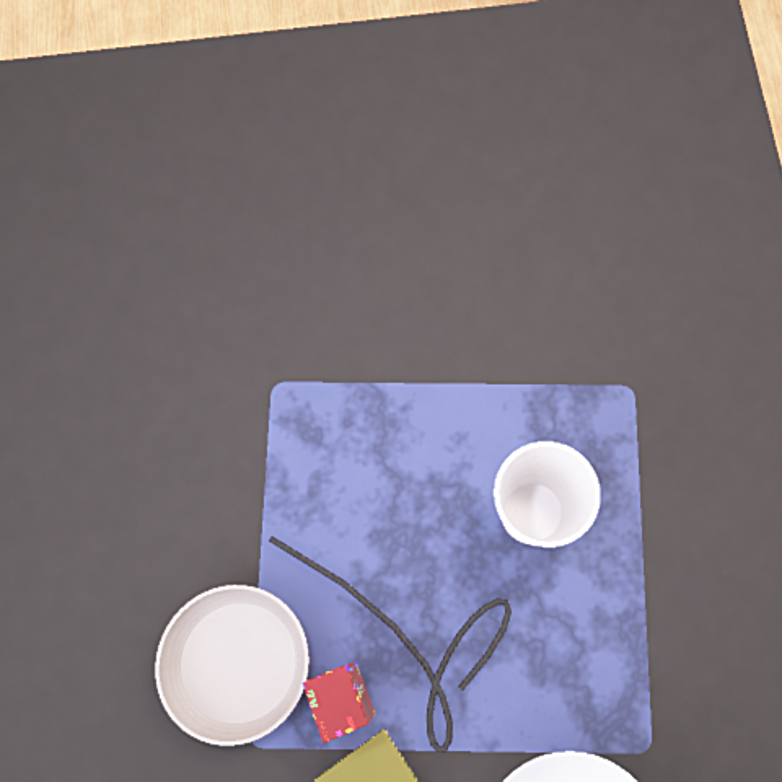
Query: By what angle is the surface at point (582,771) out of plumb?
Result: Roughly 38°.
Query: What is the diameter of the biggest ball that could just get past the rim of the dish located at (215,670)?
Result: Roughly 115 mm.
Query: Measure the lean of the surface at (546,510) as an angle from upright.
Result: Roughly 90°.
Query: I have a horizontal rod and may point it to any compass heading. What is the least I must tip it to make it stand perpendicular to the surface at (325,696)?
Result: Roughly 90°.
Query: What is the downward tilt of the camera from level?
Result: Roughly 74°.
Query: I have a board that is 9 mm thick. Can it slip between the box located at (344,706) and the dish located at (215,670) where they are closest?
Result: No.
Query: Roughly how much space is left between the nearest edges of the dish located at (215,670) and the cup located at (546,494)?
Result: Roughly 180 mm.
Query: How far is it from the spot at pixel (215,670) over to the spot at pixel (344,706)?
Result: Roughly 136 mm.
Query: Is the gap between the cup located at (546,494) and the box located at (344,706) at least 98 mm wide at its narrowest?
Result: Yes.
